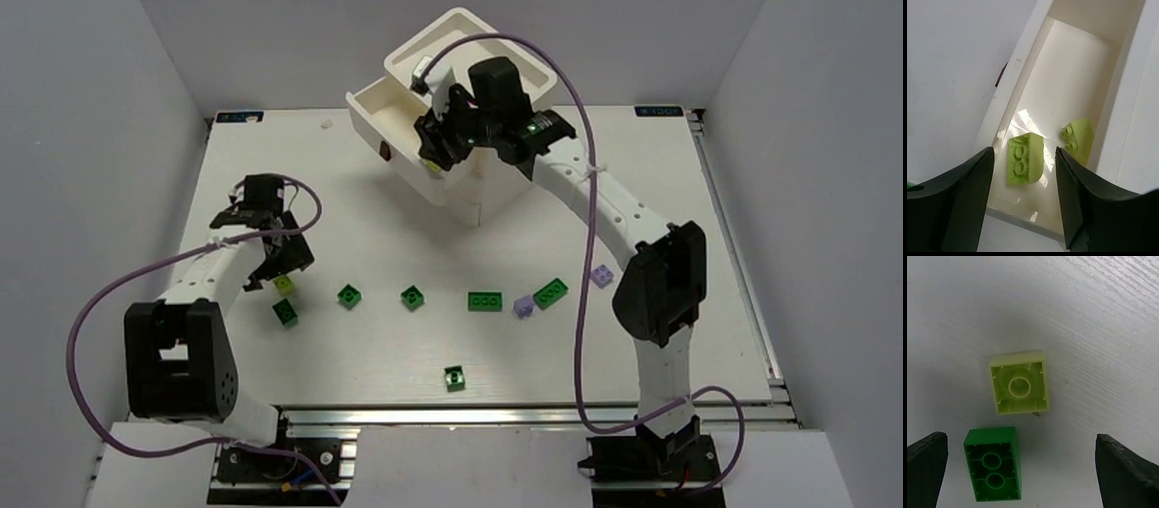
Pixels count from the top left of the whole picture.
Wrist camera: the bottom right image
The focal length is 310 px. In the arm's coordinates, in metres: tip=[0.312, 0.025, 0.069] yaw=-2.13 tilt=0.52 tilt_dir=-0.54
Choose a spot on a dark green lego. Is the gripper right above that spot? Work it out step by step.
Dark green lego: pixel (993, 463)
Where the gripper would land: (1022, 412)
Gap right in the picture ≈ -0.020 m
Gap up in the picture ≈ -0.040 m
Picture right, in the arm's axes = (cos(yaw), sin(yaw)) = (cos(-2.13), sin(-2.13)) = (-0.531, -0.848)
Picture up, in the arm's axes = (-sin(yaw), cos(yaw)) = (0.848, -0.531)
Move = gap right × picture right + gap up × picture up = -0.020 × (-0.531, -0.848) + (-0.040) × (0.848, -0.531) = (-0.023, 0.038) m
Goal = tip + move = (0.312, 0.025) + (-0.023, 0.038) = (0.289, 0.063) m
Distance to move = √((-0.023)² + 0.038²) = 0.044 m
Lined up (within 0.02 m)? 0.044 ≥ 0.02, so no
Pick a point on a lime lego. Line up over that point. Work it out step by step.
Lime lego: pixel (1019, 382)
Where the gripper would land: (1022, 412)
Gap right in the picture ≈ -0.001 m
Gap up in the picture ≈ 0.017 m
Picture right, in the arm's axes = (cos(yaw), sin(yaw)) = (cos(-2.13), sin(-2.13)) = (-0.531, -0.848)
Picture up, in the arm's axes = (-sin(yaw), cos(yaw)) = (0.848, -0.531)
Move = gap right × picture right + gap up × picture up = -0.001 × (-0.531, -0.848) + 0.017 × (0.848, -0.531) = (0.015, -0.008) m
Goal = tip + move = (0.312, 0.025) + (0.015, -0.008) = (0.327, 0.017) m
Distance to move = √(0.015² + (-0.008)²) = 0.017 m
Lined up before the move (within 0.02 m)? 0.017 < 0.02, so yes
